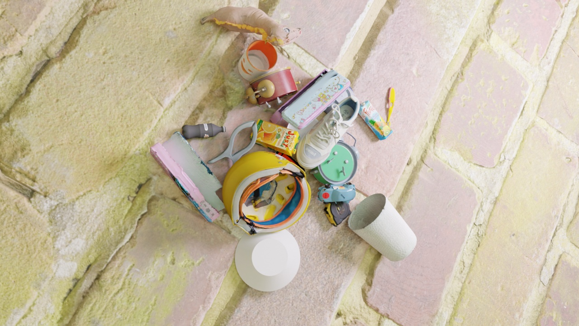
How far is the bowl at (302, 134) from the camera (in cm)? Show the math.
Edge pixels: (318, 120), (294, 150)
Actual size ≈ 10.9 cm
Apparent size = sqrt((318 - 294)^2 + (150 - 120)^2) = 38 px
Focal length ≈ 420 px
Distance = focal length * actual size / apparent size = 420 * 10.9 / 38 = 120.5 cm
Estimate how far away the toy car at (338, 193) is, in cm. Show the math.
Edge pixels: (317, 194), (355, 192)
Actual size ≈ 10.4 cm
Apparent size = sqrt((355 - 317)^2 + (194 - 192)^2) = 38 px
Distance = focal length * actual size / apparent size = 420 * 10.4 / 38 = 114.9 cm
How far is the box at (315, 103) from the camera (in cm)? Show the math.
Edge pixels: (283, 125), (340, 74)
Actual size ≈ 20.6 cm
Apparent size = sqrt((340 - 283)^2 + (125 - 74)^2) = 76 px
Distance = focal length * actual size / apparent size = 420 * 20.6 / 76 = 113.8 cm
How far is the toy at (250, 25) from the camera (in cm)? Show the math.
Edge pixels: (215, 11), (299, 36)
Actual size ≈ 21.9 cm
Apparent size = sqrt((299 - 215)^2 + (36 - 11)^2) = 88 px
Distance = focal length * actual size / apparent size = 420 * 21.9 / 88 = 104.5 cm
